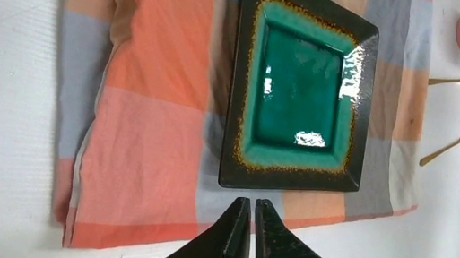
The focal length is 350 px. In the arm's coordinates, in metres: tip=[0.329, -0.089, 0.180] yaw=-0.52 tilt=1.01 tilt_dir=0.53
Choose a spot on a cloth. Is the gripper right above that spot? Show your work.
Cloth: pixel (151, 11)
Going straight down, the gripper lands at: (131, 177)
Error right in the image ≈ 0.014 m
Error up in the image ≈ 0.128 m
Image right, in the arm's axes = (cos(yaw), sin(yaw)) = (cos(-0.52), sin(-0.52)) = (0.868, -0.497)
Image up, in the arm's axes = (-sin(yaw), cos(yaw)) = (0.497, 0.868)
Move = error right × image right + error up × image up = 0.014 × (0.868, -0.497) + 0.128 × (0.497, 0.868) = (0.076, 0.104) m
New position = tip + move = (0.329, -0.089) + (0.076, 0.104) = (0.405, 0.015) m
Length of the move = √(0.076² + 0.104²) = 0.129 m
Lined up (within 0.02 m)? 0.129 ≥ 0.02, so no
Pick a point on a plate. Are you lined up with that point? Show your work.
Plate: pixel (299, 109)
Going straight down, the gripper lands at: (131, 177)
Error right in the image ≈ 0.180 m
Error up in the image ≈ 0.062 m
Image right, in the arm's axes = (cos(yaw), sin(yaw)) = (cos(-0.52), sin(-0.52)) = (0.868, -0.497)
Image up, in the arm's axes = (-sin(yaw), cos(yaw)) = (0.497, 0.868)
Move = error right × image right + error up × image up = 0.180 × (0.868, -0.497) + 0.062 × (0.497, 0.868) = (0.187, -0.036) m
New position = tip + move = (0.329, -0.089) + (0.187, -0.036) = (0.516, -0.125) m
Length of the move = √(0.187² + (-0.036)²) = 0.190 m
Lined up (within 0.02 m)? 0.190 ≥ 0.02, so no
